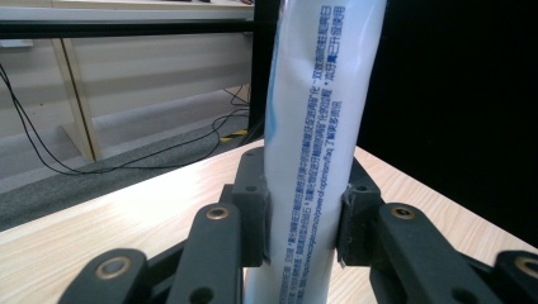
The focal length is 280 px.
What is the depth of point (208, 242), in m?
0.061
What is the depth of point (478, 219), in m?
0.455
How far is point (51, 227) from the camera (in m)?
0.333
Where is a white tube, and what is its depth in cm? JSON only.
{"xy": [329, 28], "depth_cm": 6.3}
